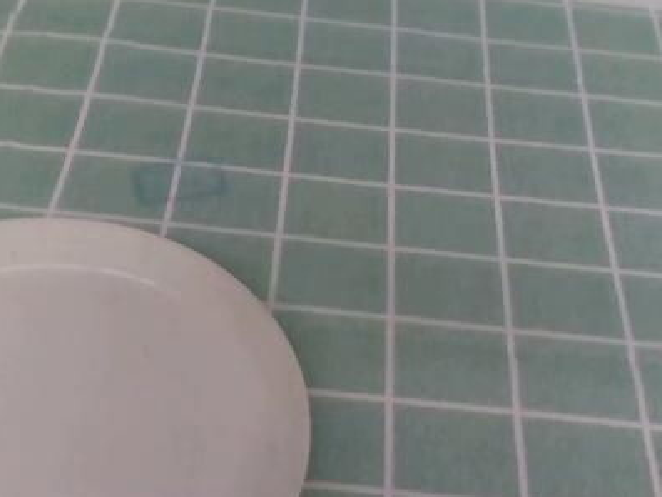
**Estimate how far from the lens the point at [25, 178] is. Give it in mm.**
450 mm.

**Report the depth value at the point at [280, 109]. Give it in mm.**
505 mm.

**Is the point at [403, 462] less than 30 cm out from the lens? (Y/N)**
N.

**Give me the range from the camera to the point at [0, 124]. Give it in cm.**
47.3 cm.

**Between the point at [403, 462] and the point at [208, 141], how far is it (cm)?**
19.2 cm.

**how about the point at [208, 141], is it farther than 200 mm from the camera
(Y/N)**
Y.

